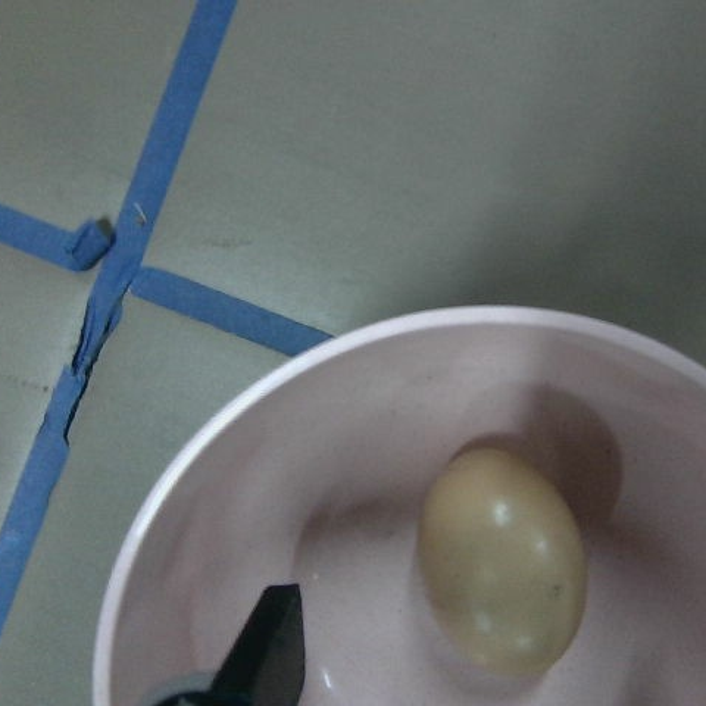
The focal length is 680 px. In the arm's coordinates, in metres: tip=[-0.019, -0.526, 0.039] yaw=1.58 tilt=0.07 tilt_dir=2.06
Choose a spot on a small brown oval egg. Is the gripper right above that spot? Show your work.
Small brown oval egg: pixel (499, 562)
Spot straight below the gripper: (502, 590)
Gap right in the image ≈ 0.000 m
Gap up in the image ≈ 0.006 m
Image right, in the arm's axes = (cos(yaw), sin(yaw)) = (cos(1.58), sin(1.58)) = (-0.009, 1.000)
Image up, in the arm's axes = (-sin(yaw), cos(yaw)) = (-1.000, -0.009)
Move = gap right × image right + gap up × image up = 0.000 × (-0.009, 1.000) + 0.006 × (-1.000, -0.009) = (-0.006, 0.000) m
New position = tip + move = (-0.019, -0.526) + (-0.006, 0.000) = (-0.025, -0.526) m
Length of the move = √((-0.006)² + 0.000²) = 0.006 m
Lined up (within 0.02 m)? 0.006 < 0.02, so yes
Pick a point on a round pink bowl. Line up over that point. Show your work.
Round pink bowl: pixel (346, 441)
Spot straight below the gripper: (502, 590)
Gap right in the image ≈ -0.039 m
Gap up in the image ≈ 0.033 m
Image right, in the arm's axes = (cos(yaw), sin(yaw)) = (cos(1.58), sin(1.58)) = (-0.009, 1.000)
Image up, in the arm's axes = (-sin(yaw), cos(yaw)) = (-1.000, -0.009)
Move = gap right × image right + gap up × image up = -0.039 × (-0.009, 1.000) + 0.033 × (-1.000, -0.009) = (-0.033, -0.039) m
New position = tip + move = (-0.019, -0.526) + (-0.033, -0.039) = (-0.052, -0.565) m
Length of the move = √((-0.033)² + (-0.039)²) = 0.051 m
Lined up already (within 0.02 m)? 0.051 ≥ 0.02, so no
